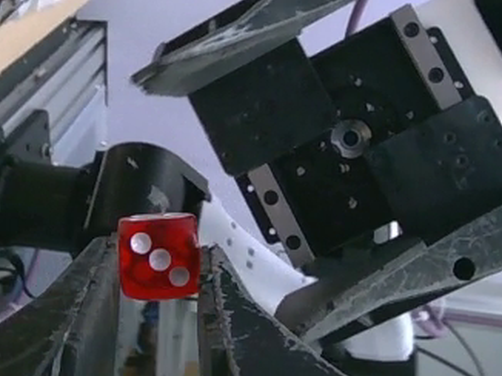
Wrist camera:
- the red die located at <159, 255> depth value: 13.5 centimetres.
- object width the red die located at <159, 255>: 1.7 centimetres.
